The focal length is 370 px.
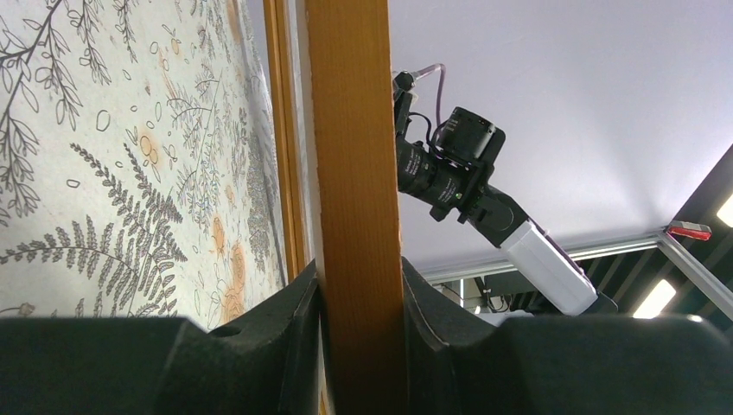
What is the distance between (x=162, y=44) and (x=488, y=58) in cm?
54.9

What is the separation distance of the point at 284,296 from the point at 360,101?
5.3 cm

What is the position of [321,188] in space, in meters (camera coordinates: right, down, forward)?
(-0.011, -0.005, 0.087)

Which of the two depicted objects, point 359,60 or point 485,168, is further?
point 485,168

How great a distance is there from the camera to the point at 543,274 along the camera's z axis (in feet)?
1.678

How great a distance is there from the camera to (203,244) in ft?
0.647

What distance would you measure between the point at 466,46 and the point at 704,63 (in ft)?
1.472

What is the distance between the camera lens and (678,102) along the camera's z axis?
2.308 feet

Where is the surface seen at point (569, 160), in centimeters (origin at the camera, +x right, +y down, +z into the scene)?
(41.9, -10.7, 77.1)

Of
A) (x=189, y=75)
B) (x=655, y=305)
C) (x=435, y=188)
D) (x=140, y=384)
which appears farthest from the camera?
(x=655, y=305)

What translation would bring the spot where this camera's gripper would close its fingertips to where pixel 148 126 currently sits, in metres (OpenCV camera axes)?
(-0.090, -0.054, 0.005)

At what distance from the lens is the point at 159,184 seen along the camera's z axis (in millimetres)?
157

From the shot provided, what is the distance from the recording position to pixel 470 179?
461 mm

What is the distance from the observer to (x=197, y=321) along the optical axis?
0.175 meters

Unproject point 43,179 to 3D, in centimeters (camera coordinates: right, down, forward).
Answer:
(-8.4, -0.8, 9.5)

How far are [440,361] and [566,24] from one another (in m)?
0.696

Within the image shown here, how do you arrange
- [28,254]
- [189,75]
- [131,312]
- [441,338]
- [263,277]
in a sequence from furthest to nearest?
[263,277] > [189,75] > [131,312] > [28,254] > [441,338]

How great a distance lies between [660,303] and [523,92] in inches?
92.82

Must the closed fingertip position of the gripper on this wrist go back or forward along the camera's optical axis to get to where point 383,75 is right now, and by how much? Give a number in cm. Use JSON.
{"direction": "back", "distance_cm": 6.4}

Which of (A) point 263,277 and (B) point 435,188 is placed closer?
(A) point 263,277

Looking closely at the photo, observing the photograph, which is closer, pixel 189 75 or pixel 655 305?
pixel 189 75

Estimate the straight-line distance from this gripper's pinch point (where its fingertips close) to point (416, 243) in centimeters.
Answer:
73.9

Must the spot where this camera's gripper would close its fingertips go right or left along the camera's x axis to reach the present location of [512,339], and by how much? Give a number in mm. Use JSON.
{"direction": "right", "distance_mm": 16}

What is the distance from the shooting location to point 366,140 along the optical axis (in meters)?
0.087

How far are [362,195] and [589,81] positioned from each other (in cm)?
73.0

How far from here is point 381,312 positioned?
93mm

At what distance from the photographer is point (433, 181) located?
0.447 meters
